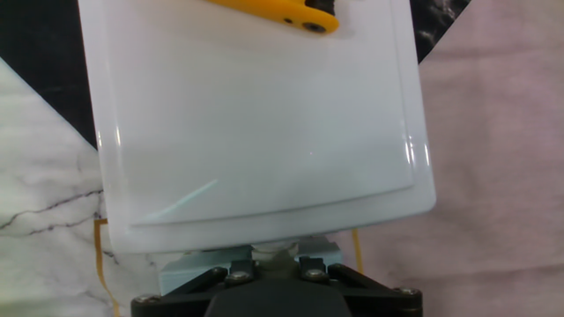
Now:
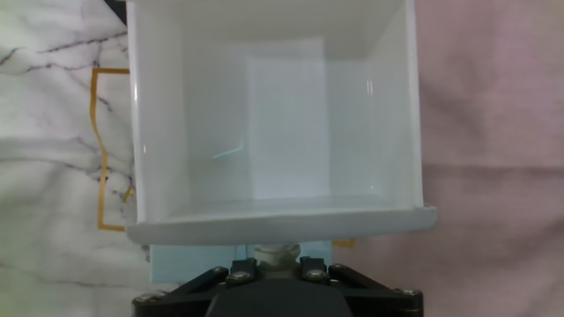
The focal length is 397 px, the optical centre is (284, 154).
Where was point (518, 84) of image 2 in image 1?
[517, 185]
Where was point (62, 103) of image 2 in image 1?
[67, 260]
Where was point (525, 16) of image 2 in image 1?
[515, 118]
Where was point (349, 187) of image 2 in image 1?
out of view
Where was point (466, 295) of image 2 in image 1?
out of view
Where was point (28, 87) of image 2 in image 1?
[31, 248]
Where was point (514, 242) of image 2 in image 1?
out of view
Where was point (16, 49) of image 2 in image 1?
[14, 212]
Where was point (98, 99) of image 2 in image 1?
[103, 251]
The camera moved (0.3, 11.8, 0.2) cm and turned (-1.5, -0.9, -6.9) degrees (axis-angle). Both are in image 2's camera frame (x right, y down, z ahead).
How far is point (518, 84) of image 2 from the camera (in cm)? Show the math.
In image 1: (517, 185)
Lens distortion: small
Corrected for the turn = (517, 185) rotated by (1.5, 0.9, 6.9) degrees = (520, 203)
Parallax in y = 203 - 84 = 119 px
Pixels from centre = 203 - 154 = 49 px
Depth = (focal length * move down - pixels from centre * move ahead) / parallax = (397 * 11.8 - 49 * 0.2) / 119 = (4684.6 - 9.8) / 119 = 4674.8 / 119 = 39.3 cm
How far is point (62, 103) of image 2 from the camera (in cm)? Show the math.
In image 1: (67, 260)
Lens distortion: small
Corrected for the turn = (67, 260) rotated by (1.5, 0.9, 6.9) degrees = (66, 222)
Parallax in y = 222 - 103 = 119 px
Pixels from centre = 222 - 154 = 68 px
Depth = (focal length * move down - pixels from centre * move ahead) / parallax = (397 * 11.8 - 68 * 0.2) / 119 = (4684.6 - 13.6) / 119 = 4671 / 119 = 39.3 cm
